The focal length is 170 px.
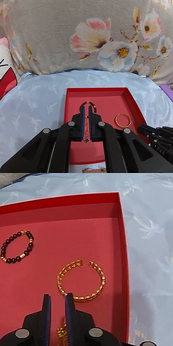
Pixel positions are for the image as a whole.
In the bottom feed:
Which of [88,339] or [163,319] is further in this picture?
[163,319]

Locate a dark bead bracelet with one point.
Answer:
[16, 245]

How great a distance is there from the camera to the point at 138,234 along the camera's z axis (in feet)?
0.810

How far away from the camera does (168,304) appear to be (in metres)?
0.183

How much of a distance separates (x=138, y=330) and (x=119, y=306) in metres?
0.035

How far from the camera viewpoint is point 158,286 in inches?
7.81

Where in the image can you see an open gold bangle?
(81, 280)

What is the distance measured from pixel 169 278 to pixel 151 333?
0.245 feet

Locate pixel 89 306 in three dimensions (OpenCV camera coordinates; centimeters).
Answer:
(0.4, 5.4, 19.5)

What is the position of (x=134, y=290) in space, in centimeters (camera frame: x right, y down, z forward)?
(5.8, 3.7, 19.9)

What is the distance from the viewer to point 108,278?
0.702ft

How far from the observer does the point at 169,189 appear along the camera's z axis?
0.279 m

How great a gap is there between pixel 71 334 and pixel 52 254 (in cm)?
18.2

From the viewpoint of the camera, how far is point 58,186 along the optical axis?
12.87 inches

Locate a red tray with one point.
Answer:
(123, 248)

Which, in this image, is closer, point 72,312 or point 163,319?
point 72,312

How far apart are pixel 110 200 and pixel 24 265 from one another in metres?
0.165

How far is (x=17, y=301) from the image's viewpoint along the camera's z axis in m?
0.208

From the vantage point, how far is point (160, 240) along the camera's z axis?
0.237 m

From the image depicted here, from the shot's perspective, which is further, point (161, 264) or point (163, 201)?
point (163, 201)
